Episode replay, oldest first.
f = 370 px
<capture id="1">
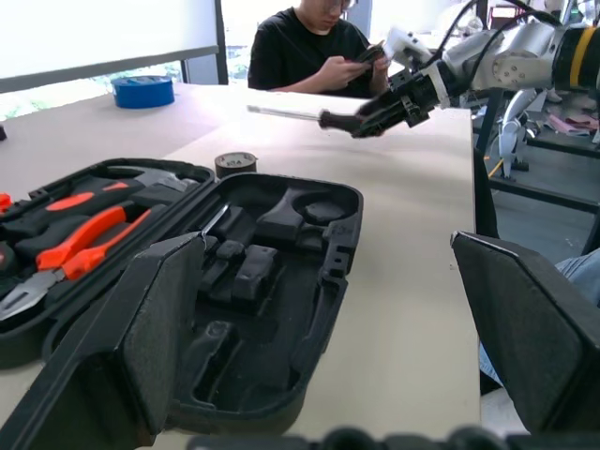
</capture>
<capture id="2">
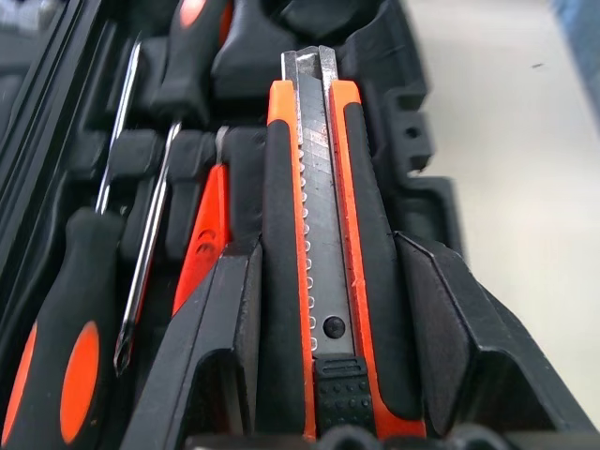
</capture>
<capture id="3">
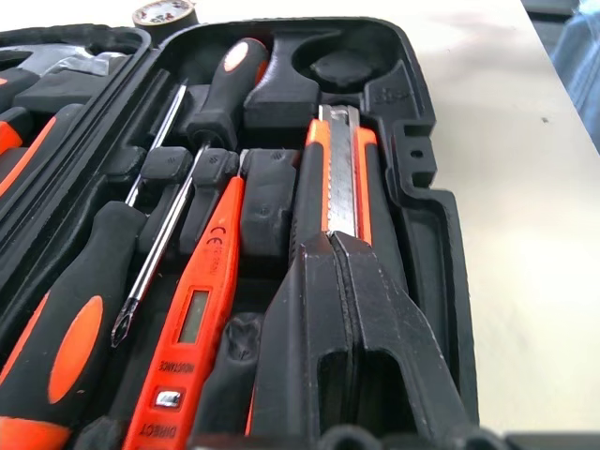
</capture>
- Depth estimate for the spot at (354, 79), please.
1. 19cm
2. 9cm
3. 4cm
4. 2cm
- 1
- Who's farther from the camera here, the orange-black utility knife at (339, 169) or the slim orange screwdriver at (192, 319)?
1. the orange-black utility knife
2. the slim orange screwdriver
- 1
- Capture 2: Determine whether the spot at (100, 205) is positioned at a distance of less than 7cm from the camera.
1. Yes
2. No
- 2
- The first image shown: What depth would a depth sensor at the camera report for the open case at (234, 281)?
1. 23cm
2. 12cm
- 1
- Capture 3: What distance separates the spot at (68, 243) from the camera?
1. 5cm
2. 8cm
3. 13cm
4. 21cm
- 3
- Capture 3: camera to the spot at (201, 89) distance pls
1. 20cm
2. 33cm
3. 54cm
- 1
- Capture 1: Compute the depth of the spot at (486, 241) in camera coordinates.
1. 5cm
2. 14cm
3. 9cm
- 3
